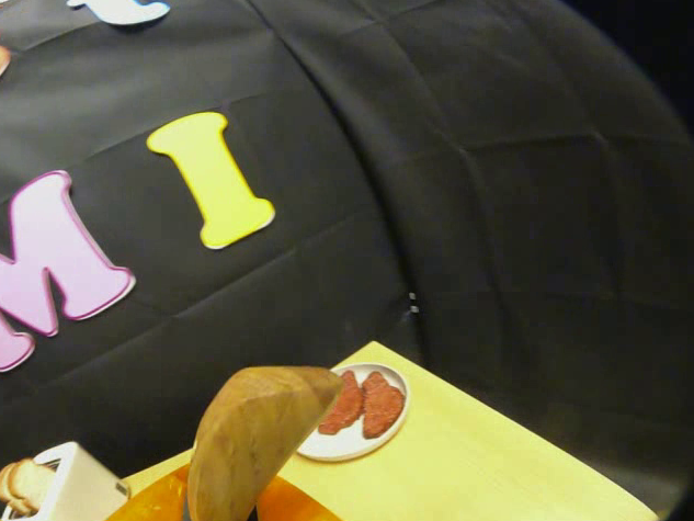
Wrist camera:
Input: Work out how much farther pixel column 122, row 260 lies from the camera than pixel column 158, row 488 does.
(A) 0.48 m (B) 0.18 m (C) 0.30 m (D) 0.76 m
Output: (A)
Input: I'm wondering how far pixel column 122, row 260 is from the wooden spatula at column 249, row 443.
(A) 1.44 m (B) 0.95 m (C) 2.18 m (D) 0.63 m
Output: (D)
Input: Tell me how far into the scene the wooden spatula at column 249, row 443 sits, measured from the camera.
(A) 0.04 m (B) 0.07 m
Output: (B)
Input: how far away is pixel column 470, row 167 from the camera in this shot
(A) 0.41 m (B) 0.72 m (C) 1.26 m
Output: (B)
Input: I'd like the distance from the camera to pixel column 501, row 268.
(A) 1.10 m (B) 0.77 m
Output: (B)
